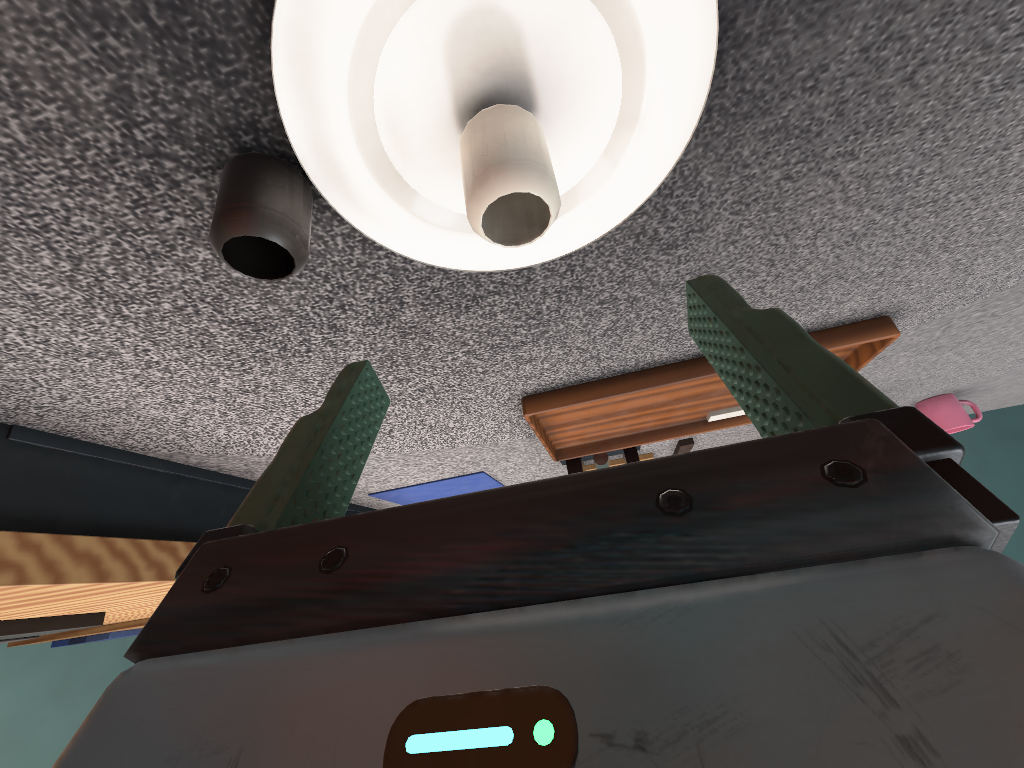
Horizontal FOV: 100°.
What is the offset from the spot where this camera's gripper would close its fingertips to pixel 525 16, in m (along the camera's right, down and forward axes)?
(0.003, -0.183, 0.078)

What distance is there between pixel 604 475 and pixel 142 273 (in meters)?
0.451

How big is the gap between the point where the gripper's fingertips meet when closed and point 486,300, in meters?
0.319

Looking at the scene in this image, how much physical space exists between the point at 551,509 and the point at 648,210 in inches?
14.71

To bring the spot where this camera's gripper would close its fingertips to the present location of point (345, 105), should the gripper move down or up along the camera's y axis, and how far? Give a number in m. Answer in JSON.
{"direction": "up", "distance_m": 0.147}

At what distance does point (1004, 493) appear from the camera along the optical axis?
2909 mm

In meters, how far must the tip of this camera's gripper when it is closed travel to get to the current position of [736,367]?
0.068

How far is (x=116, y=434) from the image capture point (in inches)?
24.81

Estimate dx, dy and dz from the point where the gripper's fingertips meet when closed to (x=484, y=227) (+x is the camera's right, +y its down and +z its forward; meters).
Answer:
(-0.022, -0.086, 0.121)

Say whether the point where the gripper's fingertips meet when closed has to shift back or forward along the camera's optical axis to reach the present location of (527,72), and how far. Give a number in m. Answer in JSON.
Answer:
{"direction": "forward", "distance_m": 0.103}

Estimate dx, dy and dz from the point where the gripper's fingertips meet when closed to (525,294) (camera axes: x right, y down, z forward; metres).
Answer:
(0.010, -0.082, 0.308)

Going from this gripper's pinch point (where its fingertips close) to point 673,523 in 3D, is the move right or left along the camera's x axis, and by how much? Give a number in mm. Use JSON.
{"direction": "right", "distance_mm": 16}

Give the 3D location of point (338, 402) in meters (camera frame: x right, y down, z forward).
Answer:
(-0.054, 0.006, 0.134)

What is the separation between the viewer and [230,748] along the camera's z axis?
0.047m

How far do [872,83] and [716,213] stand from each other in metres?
0.124

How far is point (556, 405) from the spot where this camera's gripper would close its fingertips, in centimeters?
53.5

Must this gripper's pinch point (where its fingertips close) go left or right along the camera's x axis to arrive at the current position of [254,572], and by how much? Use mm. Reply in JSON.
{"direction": "left", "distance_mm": 45}

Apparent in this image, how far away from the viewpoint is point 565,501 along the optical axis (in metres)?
0.062

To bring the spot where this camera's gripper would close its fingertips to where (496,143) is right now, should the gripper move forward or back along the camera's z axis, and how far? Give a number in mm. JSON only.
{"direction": "forward", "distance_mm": 86}

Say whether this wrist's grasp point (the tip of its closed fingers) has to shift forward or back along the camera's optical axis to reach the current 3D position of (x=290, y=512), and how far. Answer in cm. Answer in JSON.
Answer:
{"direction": "back", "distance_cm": 5.1}
